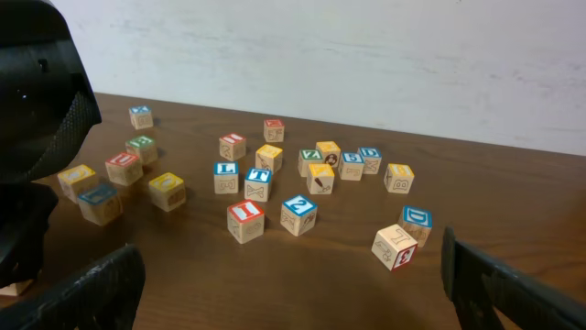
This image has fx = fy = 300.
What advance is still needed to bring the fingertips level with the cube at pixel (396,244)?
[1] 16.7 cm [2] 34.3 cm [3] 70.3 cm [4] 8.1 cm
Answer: 1
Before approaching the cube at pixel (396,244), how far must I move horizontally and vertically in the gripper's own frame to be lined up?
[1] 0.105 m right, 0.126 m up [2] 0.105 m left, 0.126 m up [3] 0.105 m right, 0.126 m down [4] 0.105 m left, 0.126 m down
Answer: 3
